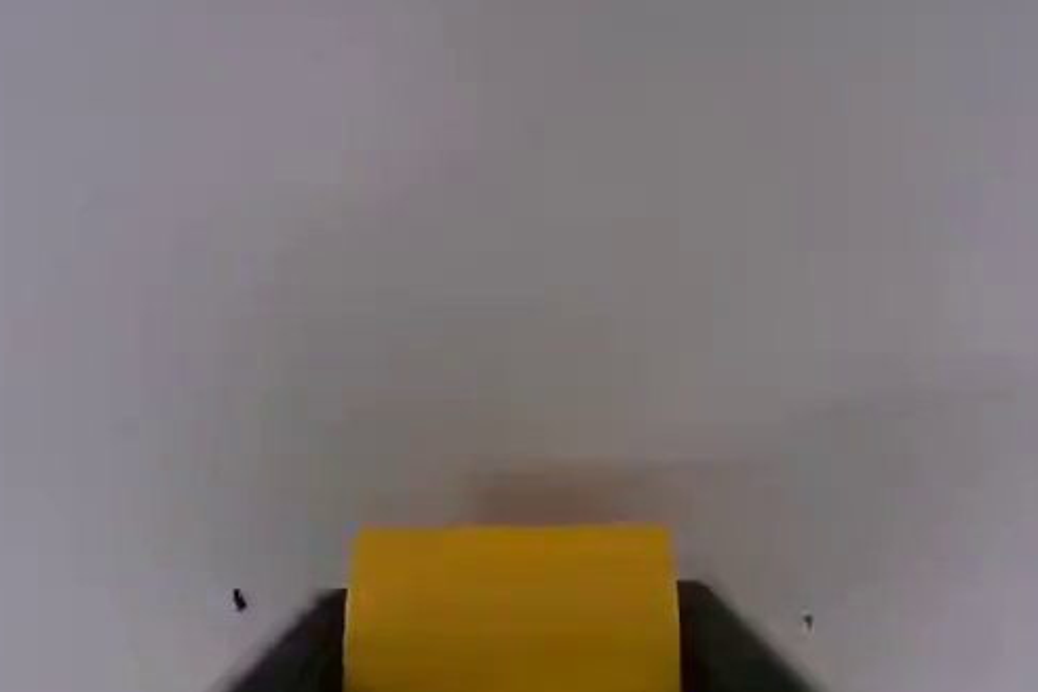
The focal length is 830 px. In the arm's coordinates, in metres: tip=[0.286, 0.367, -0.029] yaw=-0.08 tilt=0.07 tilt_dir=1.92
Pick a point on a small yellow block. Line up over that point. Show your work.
Small yellow block: at (511, 680)
Spot straight below the gripper: (519, 631)
Offset right in the picture ≈ 0.000 m
Offset up in the picture ≈ 0.010 m (measured parallel to the ground, though from here the point appears below the landing spot)
Picture right, in the arm's axes = (cos(yaw), sin(yaw)) = (cos(-0.08), sin(-0.08)) = (0.997, -0.080)
Picture up, in the arm's axes = (-sin(yaw), cos(yaw)) = (0.080, 0.997)
Move = offset right * picture right + offset up * picture up = 0.000 * (0.997, -0.080) + 0.010 * (0.080, 0.997) = (0.001, 0.010) m
New position = tip + move = (0.286, 0.367) + (0.001, 0.010) = (0.287, 0.377) m
Length of the move = sqrt(0.001^2 + 0.010^2) = 0.010 m
Lined up before the move (within 0.02 m)? 0.010 < 0.02, so yes
